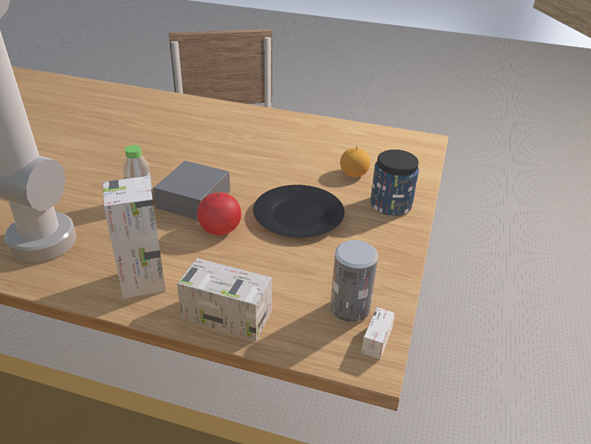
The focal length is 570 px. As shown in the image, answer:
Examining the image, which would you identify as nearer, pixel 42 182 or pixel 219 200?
pixel 42 182

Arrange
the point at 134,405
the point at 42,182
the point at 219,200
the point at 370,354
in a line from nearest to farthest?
the point at 134,405 → the point at 370,354 → the point at 42,182 → the point at 219,200

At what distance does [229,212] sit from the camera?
1.039 m

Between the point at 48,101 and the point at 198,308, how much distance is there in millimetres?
959

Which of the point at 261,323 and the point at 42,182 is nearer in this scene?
the point at 261,323

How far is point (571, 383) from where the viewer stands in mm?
1975

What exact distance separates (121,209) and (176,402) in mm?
1206

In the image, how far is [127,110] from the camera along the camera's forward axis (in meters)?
1.505

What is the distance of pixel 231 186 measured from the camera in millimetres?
1223

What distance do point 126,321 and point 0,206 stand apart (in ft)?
1.465

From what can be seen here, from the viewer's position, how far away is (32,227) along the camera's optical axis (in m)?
0.985

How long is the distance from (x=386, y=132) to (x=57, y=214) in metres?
0.812

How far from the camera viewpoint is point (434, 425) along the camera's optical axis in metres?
1.826

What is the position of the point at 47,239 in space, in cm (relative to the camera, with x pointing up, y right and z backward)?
(-3.1, -43.9, -100.2)

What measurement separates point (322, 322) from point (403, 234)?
0.947ft

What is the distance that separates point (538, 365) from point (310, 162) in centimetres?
128.7

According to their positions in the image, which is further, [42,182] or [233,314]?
[42,182]

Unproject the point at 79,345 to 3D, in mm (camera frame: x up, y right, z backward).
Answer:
(-448, -783, -2048)

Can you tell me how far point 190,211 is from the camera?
111.3cm

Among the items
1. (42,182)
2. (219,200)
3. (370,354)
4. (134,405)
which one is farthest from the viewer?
(219,200)

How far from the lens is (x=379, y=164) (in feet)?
3.634

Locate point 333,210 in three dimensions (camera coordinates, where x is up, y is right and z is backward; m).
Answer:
(0.023, 0.077, -1.140)

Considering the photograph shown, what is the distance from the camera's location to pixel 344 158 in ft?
4.056
